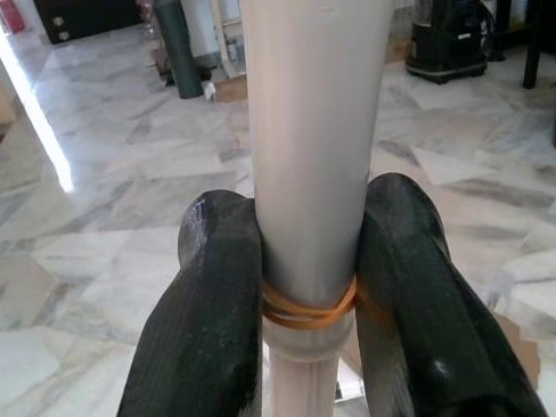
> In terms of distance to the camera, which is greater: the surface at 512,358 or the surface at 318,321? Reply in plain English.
The surface at 318,321 is more distant.
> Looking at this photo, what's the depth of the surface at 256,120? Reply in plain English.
I'd say 73 mm.
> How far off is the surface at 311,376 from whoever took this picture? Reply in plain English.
The surface at 311,376 sits about 116 mm away.
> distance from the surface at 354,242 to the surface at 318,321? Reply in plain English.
I get 19 mm.
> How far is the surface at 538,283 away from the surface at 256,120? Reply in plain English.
1109 mm or so.
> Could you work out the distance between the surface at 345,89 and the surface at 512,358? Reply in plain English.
Best guess: 47 mm.
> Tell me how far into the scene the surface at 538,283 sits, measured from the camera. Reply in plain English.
The depth is 1012 mm.
